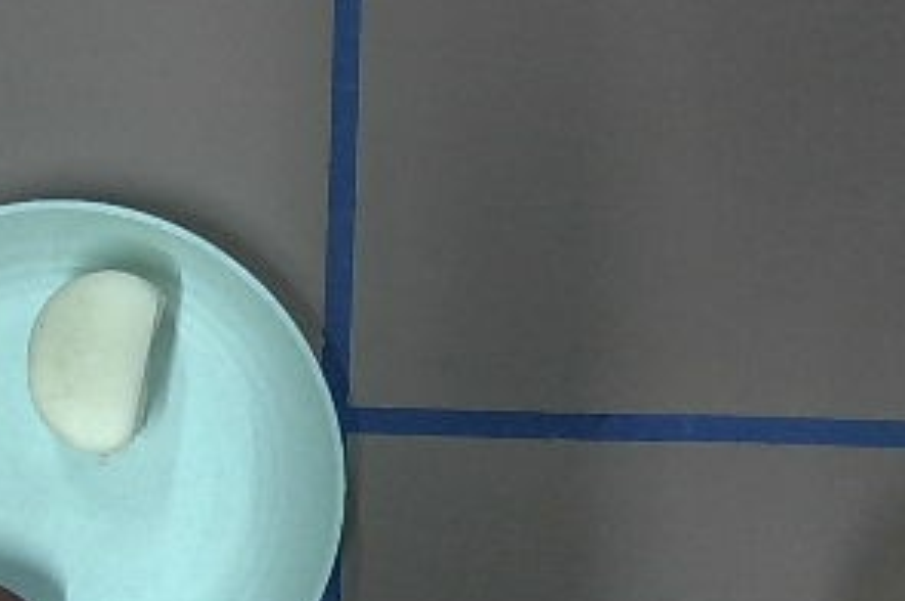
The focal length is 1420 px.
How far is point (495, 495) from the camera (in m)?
0.528
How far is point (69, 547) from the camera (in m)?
0.525
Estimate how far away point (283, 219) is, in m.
0.525
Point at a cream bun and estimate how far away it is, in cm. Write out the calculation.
Position in the image: (93, 360)
Endpoints: (73, 447), (109, 270)
Apparent span = √((109 - 73)² + (447 - 270)²) = 181 px
Real span ≈ 6.2 cm
Depth = focal length × real span / apparent span = 1420 × 6.2 / 181 = 48.6 cm
